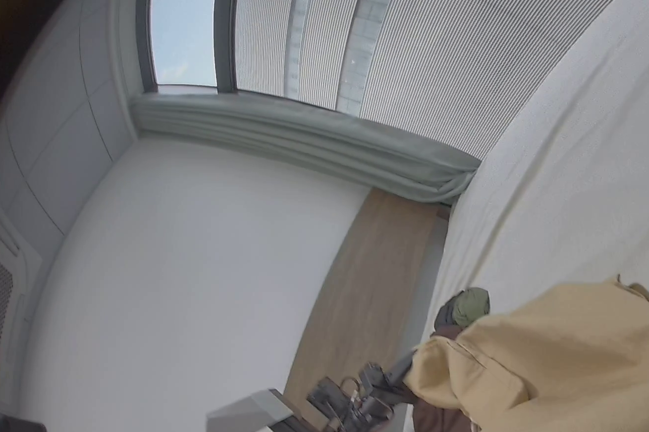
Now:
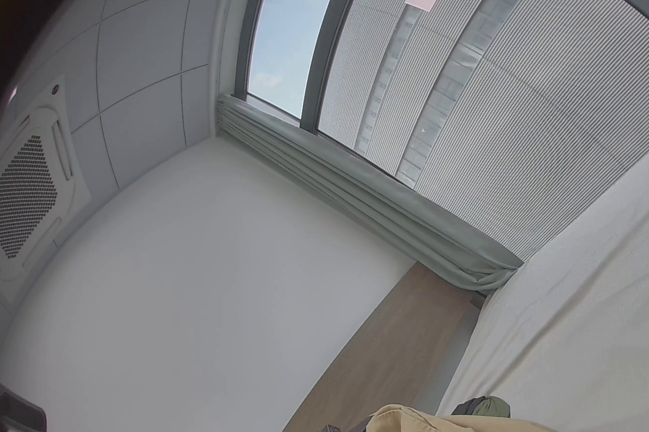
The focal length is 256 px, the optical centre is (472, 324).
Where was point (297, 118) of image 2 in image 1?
[213, 85]
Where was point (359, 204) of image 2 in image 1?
[300, 145]
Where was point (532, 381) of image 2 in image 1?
[504, 260]
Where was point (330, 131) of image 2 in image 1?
[251, 88]
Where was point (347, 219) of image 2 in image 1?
[292, 167]
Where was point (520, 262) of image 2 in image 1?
[478, 160]
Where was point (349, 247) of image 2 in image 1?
[301, 192]
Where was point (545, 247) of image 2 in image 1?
[501, 141]
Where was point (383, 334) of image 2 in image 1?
[356, 266]
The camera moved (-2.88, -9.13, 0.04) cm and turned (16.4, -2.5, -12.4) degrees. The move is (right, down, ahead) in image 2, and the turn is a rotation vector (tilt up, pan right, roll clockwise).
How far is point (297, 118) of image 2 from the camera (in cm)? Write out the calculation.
Same point in image 1: (213, 85)
Lens distortion: too large to triangulate
Estimated depth ≈ 119.3 cm
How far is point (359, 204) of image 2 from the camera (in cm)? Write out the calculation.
Same point in image 1: (300, 145)
Lens distortion: too large to triangulate
Estimated depth ≈ 127.0 cm
